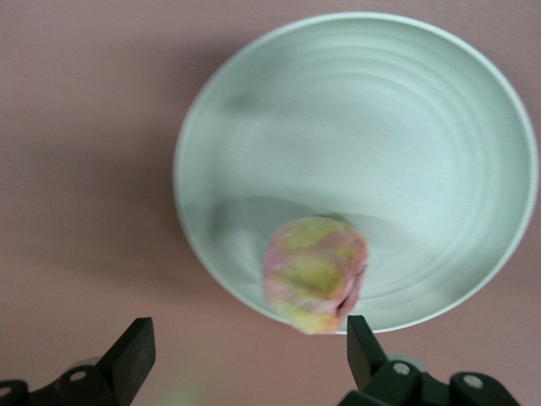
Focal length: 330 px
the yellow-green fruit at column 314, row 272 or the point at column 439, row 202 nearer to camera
yellow-green fruit at column 314, row 272
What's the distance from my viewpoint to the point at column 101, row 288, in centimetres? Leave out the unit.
33.0
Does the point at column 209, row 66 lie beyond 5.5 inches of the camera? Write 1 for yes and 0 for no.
1
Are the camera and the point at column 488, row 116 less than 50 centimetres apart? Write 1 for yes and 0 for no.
1
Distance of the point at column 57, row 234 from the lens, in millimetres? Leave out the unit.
308
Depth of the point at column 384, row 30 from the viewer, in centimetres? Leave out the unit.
18.0
